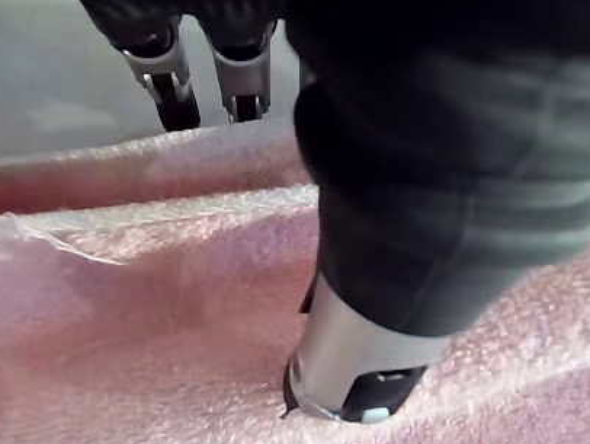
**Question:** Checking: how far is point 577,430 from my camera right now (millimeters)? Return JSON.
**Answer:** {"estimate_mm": 103}

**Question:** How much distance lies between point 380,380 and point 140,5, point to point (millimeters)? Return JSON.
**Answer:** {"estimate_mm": 81}

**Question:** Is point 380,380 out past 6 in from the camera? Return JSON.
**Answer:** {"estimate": false}

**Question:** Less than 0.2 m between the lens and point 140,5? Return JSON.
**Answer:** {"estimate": true}

